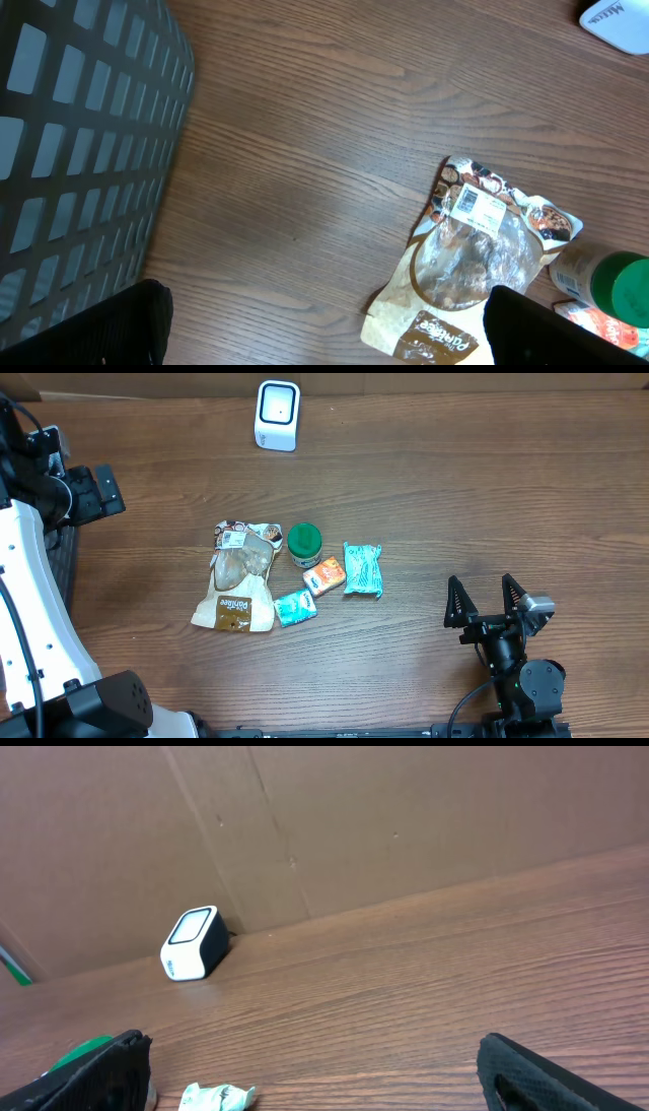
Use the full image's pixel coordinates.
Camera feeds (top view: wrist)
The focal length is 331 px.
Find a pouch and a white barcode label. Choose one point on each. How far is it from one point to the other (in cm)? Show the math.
Pouch: pixel (477, 255), depth ≈ 34.4 cm
White barcode label: pixel (477, 204), depth ≈ 34.7 cm
Offset across the image ≈ 5.3 cm
Depth offset = 34.7 - 34.4 = 0.3 cm
Straight-line distance = √(offset across the image² + depth offset²) = √(5.3² + 0.3²) = 5.3 cm
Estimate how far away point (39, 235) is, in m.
0.17
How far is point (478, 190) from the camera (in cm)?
34.9
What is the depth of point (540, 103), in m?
0.37
